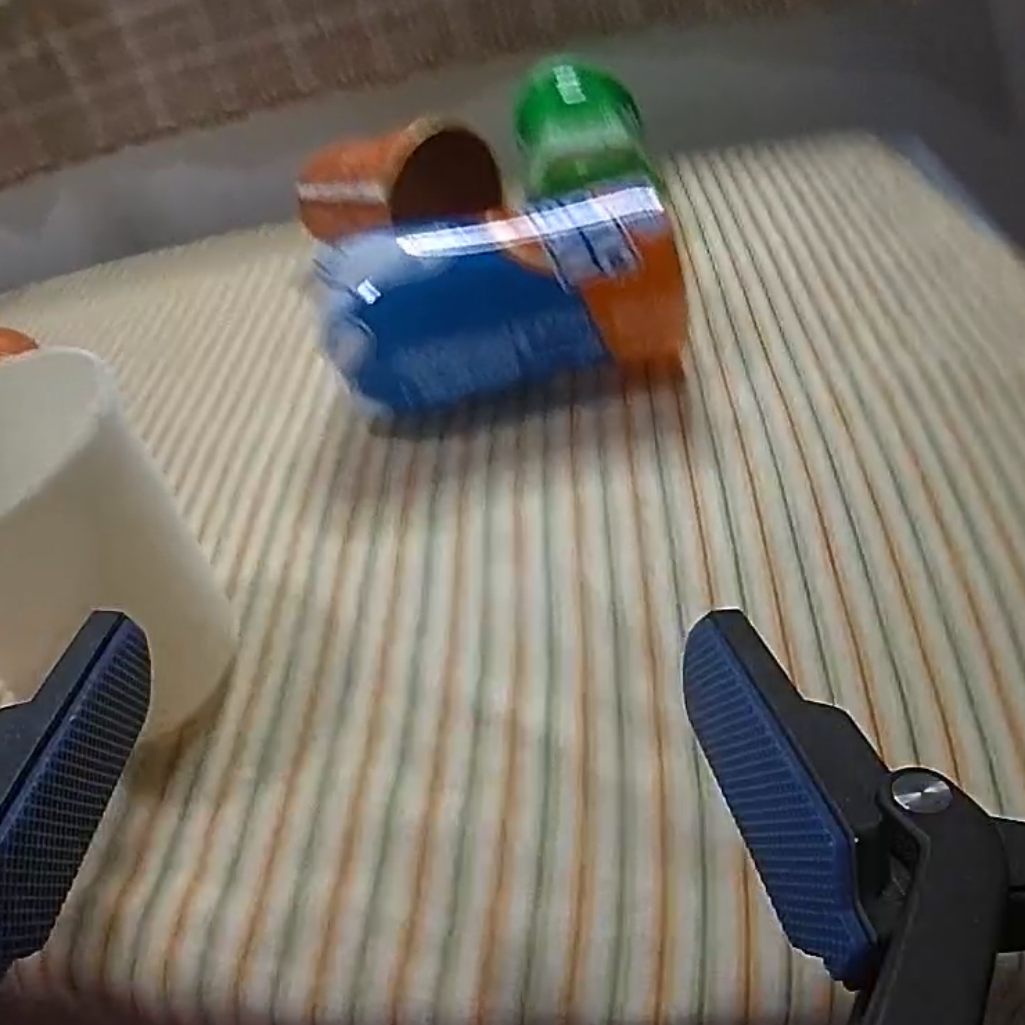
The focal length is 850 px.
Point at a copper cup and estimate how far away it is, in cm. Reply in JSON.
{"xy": [430, 171], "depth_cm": 37.3}
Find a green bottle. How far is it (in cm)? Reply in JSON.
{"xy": [575, 114], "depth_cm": 36.9}
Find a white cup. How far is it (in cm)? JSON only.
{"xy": [21, 502], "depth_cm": 16.7}
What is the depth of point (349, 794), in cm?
19.5
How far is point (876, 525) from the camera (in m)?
0.218
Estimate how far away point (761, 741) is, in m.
0.086
